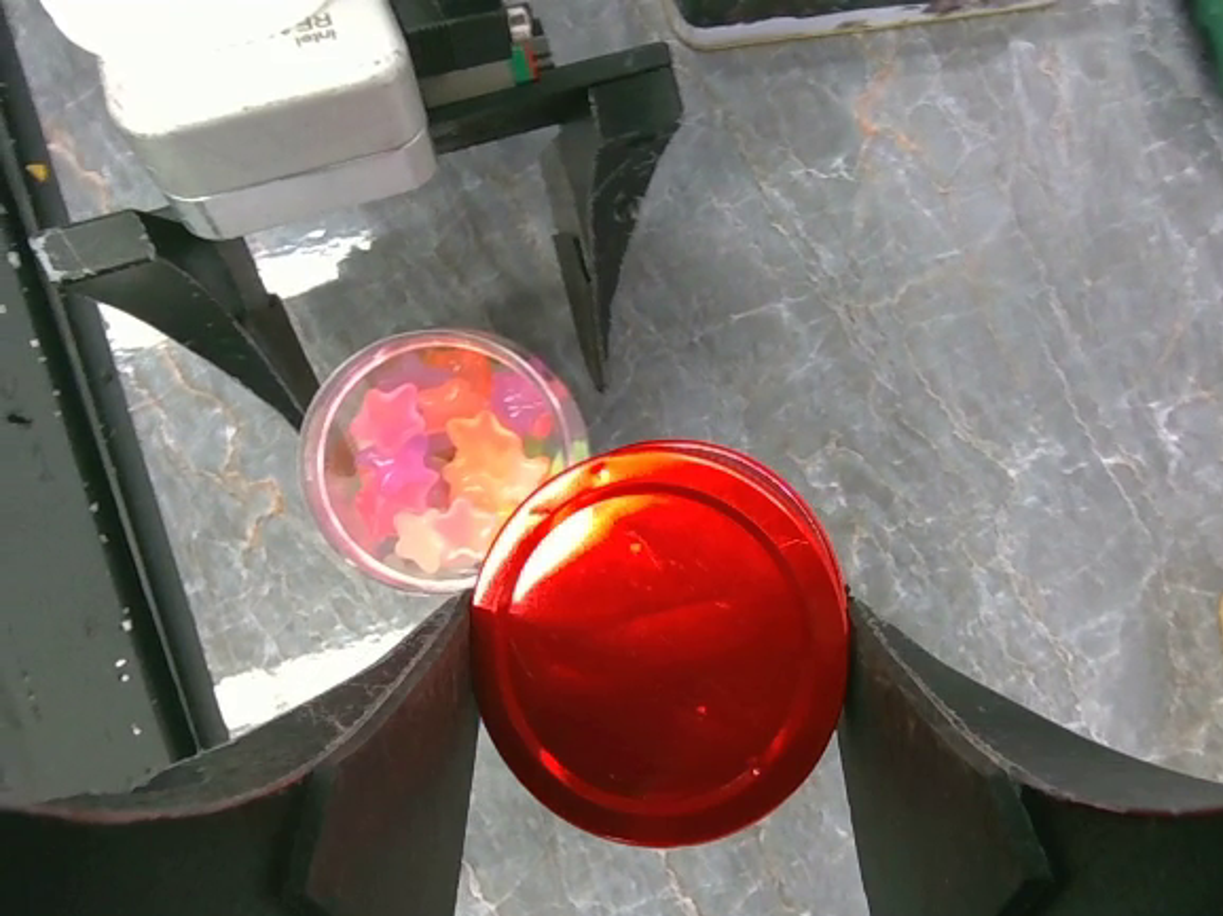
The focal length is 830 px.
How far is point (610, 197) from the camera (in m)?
0.216
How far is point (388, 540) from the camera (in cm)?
23.7
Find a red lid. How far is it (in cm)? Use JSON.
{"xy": [661, 629], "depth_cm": 13.4}
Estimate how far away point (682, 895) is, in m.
0.336
